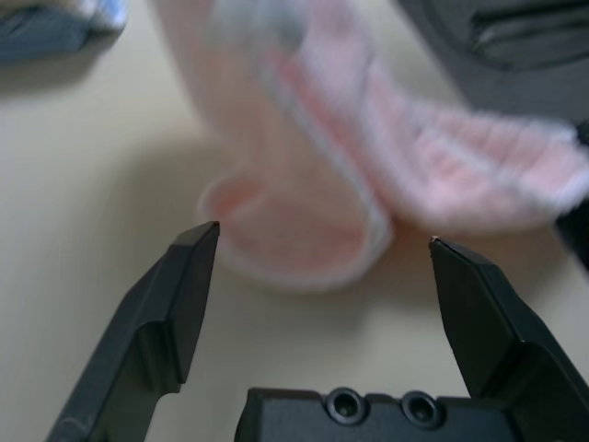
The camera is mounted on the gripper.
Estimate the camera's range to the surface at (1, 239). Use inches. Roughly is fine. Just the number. 8
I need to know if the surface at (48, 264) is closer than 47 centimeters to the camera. Yes.
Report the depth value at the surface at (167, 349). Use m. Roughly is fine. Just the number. 0.08
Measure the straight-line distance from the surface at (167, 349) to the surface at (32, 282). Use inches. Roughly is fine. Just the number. 6
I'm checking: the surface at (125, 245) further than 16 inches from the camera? No.
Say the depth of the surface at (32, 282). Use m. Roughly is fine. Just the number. 0.19
